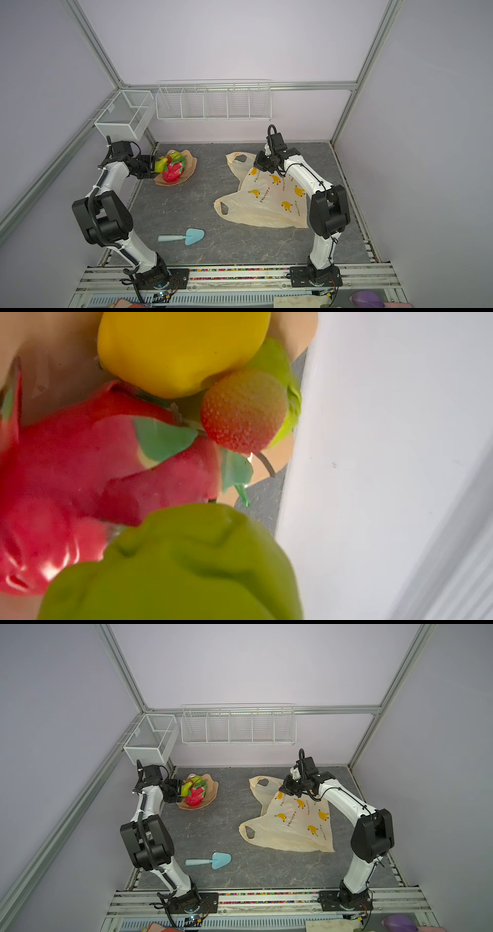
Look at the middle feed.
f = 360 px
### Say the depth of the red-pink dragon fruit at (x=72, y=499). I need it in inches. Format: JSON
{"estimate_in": 4.8}

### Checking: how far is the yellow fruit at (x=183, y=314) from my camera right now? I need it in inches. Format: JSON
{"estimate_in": 5.7}

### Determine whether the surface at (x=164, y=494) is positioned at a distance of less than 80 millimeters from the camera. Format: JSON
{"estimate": false}

